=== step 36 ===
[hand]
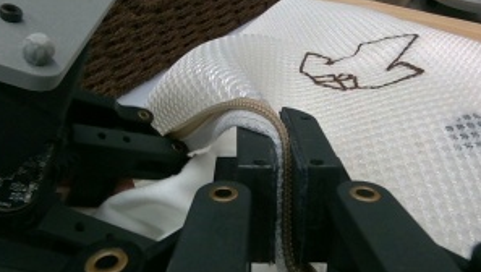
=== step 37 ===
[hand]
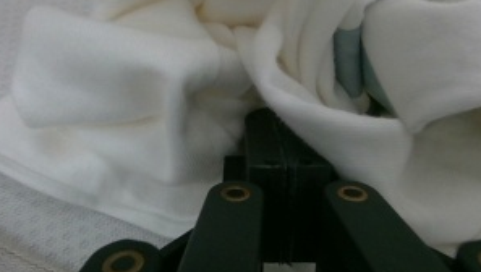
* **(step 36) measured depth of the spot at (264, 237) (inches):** 4.0
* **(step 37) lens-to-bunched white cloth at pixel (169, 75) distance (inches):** 3.2
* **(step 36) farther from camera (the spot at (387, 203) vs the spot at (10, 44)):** spot at (387, 203)
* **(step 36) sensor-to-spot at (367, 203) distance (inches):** 3.3
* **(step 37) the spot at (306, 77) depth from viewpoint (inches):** 3.6
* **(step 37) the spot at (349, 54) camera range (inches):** 3.6
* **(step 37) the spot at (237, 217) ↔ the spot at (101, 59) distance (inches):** 1.9
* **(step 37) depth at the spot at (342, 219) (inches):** 2.5
